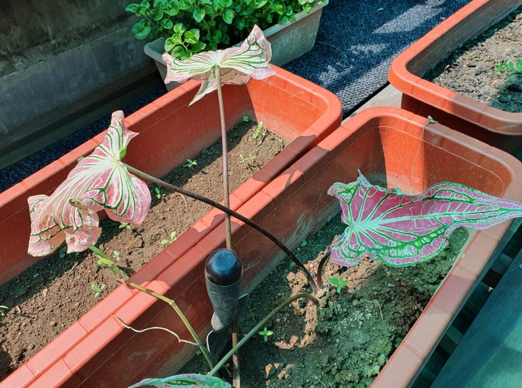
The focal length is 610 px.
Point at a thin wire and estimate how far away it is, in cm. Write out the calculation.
Position in the image: (154, 328)
Opposite edges: (110, 316), (198, 345)
Apparent size = √((198 − 110)² + (345 − 316)²) = 93 px
Real size ≈ 8.6 cm
Distance from the camera = focal length × real size / apparent size = 610 × 8.6 / 93 = 56.4 cm
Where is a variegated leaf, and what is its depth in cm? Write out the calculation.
Position in the image: (89, 197)
Opposite edges: (32, 254), (136, 133)
Apparent size = √((136 − 32)² + (254 − 133)²) = 160 px
Real size ≈ 14.0 cm
Distance from the camera = focal length × real size / apparent size = 610 × 14.0 / 160 = 53.4 cm
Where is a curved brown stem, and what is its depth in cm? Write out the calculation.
Position in the image: (234, 215)
Opposite edges: (123, 163), (318, 286)
Apparent size = √((318 − 123)² + (286 − 163)²) = 231 px
Real size ≈ 21.4 cm
Distance from the camera = focal length × real size / apparent size = 610 × 21.4 / 231 = 56.5 cm
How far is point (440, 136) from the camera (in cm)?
67.2
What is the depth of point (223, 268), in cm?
51.8
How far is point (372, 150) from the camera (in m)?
0.733
